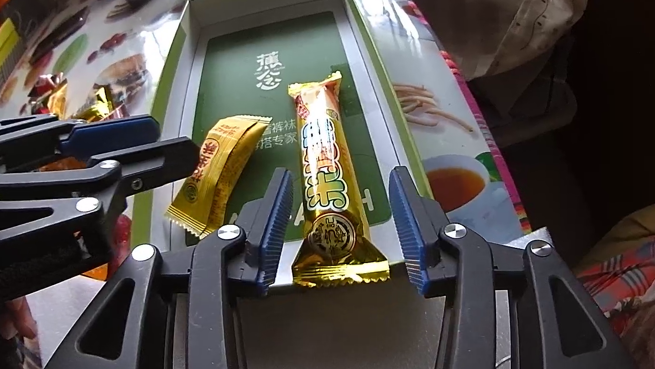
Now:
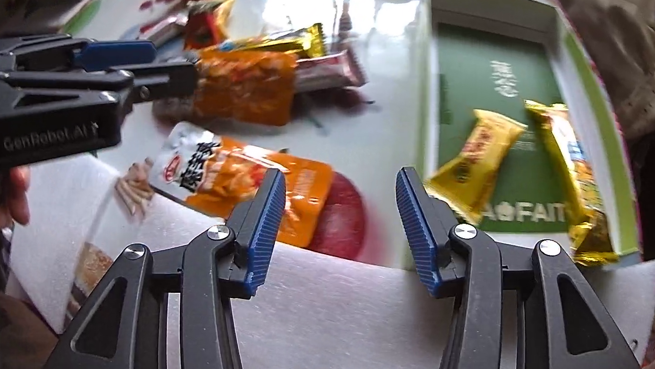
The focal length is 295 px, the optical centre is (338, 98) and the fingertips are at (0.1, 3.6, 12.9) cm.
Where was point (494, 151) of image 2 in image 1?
[217, 162]
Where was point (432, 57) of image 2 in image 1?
[183, 81]
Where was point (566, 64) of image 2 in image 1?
[352, 23]
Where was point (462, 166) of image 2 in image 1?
[190, 186]
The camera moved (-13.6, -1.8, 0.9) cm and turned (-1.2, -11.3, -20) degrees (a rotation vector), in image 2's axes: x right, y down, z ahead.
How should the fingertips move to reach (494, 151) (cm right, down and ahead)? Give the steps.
Match in image 1: (217, 162)
Lens distortion: too large to triangulate
Estimated depth ~ 15.3 cm
Right of the camera ~ 9.1 cm
Down from the camera ~ 3.1 cm
Offset = (right, down, depth) - fingertips = (9.1, 3.1, 15.3) - (0.1, 3.6, 12.9) = (9.0, -0.5, 2.4) cm
Would the fingertips close on that exact spot? no
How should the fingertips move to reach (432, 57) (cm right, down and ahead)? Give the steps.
Match in image 1: (183, 81)
Lens distortion: too large to triangulate
Estimated depth ~ 23.3 cm
Right of the camera ~ 7.8 cm
Down from the camera ~ -3.4 cm
Offset = (right, down, depth) - fingertips = (7.8, -3.4, 23.3) - (0.1, 3.6, 12.9) = (7.7, -7.0, 10.4) cm
Would the fingertips close on that exact spot? no
